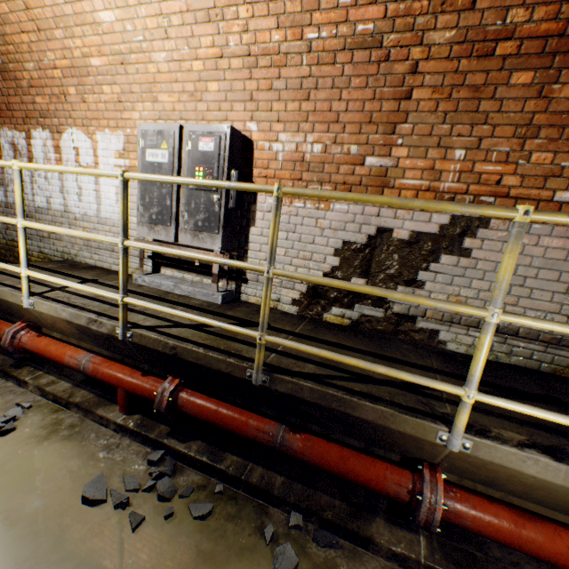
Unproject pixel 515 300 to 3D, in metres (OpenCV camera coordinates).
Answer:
(2.10, 0.14, 2.59)

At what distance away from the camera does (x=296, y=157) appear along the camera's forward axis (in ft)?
9.88

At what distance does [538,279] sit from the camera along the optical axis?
250 cm

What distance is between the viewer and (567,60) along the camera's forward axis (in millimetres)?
2082

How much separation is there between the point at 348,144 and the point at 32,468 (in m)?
3.79

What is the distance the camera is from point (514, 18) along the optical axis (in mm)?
2068

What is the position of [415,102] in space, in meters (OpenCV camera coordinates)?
(1.16, -1.60, 2.51)

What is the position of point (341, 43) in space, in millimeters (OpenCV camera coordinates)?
(504, -2121, 2500)

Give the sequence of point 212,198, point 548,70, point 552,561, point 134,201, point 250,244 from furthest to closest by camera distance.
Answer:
1. point 134,201
2. point 250,244
3. point 212,198
4. point 548,70
5. point 552,561

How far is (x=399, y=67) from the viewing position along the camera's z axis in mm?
2443

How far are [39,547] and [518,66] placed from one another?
459 centimetres

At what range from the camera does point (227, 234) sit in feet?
10.7

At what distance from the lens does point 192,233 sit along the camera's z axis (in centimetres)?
330

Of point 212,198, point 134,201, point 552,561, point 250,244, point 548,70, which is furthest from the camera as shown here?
point 134,201

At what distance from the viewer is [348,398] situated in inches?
71.6

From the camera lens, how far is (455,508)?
5.62 ft

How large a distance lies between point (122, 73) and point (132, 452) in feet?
13.5

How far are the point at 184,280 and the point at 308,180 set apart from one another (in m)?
2.00

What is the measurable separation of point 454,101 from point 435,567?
3.38 m

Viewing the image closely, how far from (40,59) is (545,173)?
230 inches

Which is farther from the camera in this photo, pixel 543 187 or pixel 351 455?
pixel 543 187

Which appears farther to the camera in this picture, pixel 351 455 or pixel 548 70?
pixel 548 70
